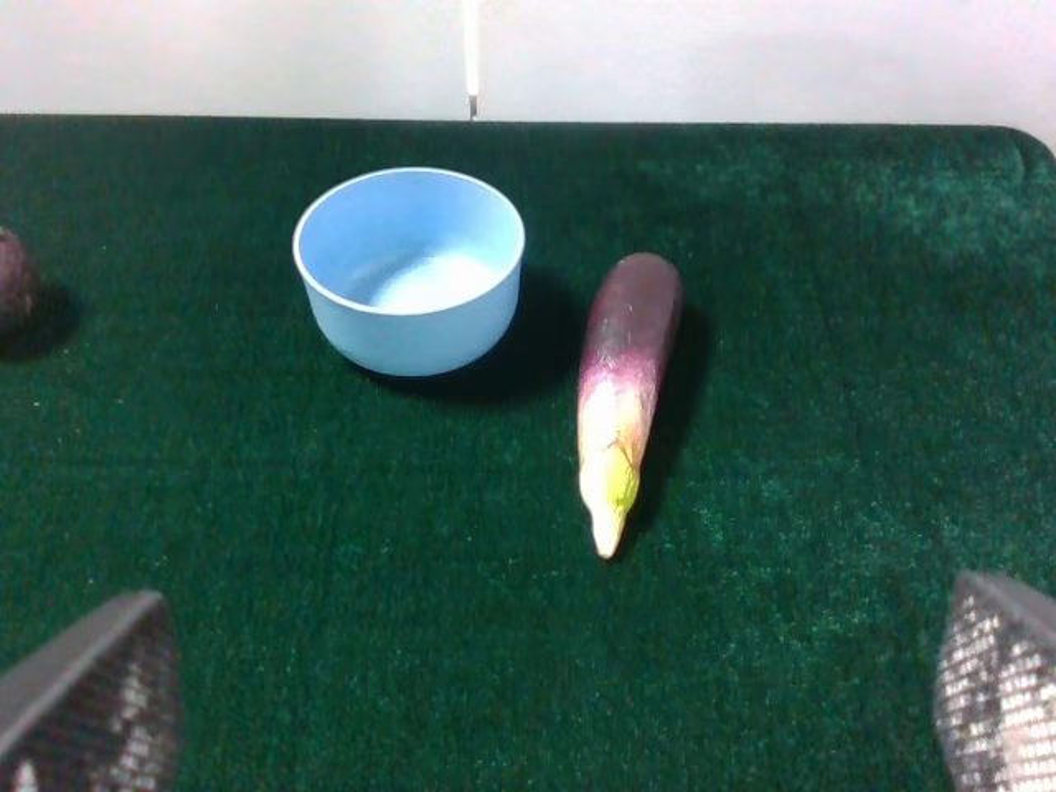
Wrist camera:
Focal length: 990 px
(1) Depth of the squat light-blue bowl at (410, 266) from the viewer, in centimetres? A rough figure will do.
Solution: 55cm
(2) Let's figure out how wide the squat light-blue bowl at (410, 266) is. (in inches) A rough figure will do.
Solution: 4in
